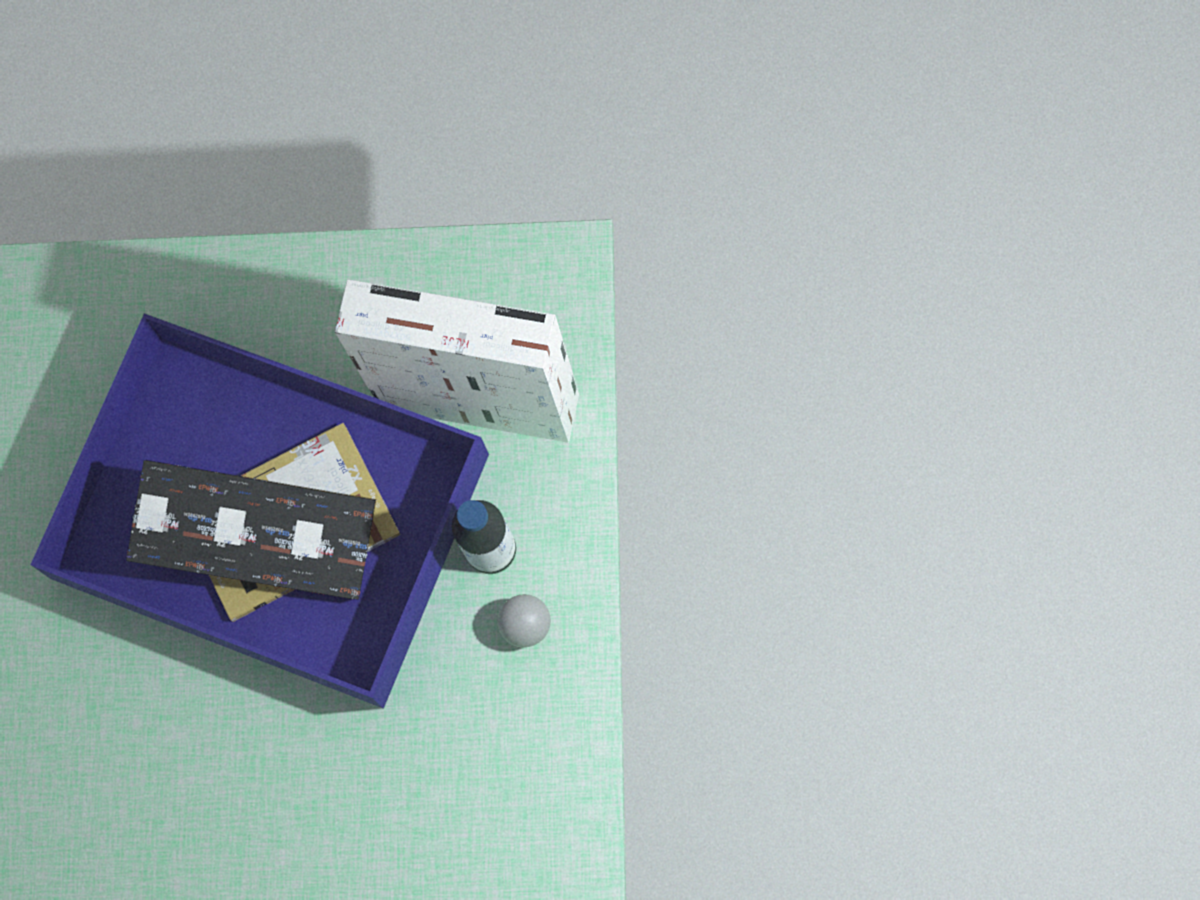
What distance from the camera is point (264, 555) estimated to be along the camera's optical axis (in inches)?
105.33

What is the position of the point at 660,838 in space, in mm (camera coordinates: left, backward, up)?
(-79, -3289, -510)

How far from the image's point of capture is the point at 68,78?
3.627m

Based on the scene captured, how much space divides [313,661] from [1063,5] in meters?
1.539

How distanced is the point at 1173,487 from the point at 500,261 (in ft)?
3.517

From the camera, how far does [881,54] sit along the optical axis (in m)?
3.542

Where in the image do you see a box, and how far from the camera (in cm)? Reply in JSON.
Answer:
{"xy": [251, 529], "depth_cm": 267.4}

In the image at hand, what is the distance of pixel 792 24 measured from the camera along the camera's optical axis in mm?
3563

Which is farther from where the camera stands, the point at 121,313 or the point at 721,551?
the point at 721,551

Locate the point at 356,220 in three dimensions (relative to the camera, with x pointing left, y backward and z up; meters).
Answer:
(0.344, -3.538, 0.324)

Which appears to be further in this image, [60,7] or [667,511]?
[60,7]

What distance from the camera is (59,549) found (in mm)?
2726

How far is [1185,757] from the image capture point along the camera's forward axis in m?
3.264

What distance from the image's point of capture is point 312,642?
8.864 ft

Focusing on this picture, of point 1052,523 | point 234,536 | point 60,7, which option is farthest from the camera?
point 60,7

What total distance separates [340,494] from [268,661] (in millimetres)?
194

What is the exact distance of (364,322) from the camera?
2.486m

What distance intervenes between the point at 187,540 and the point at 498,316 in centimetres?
45.2

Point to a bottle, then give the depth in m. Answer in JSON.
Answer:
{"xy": [484, 536], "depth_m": 2.579}
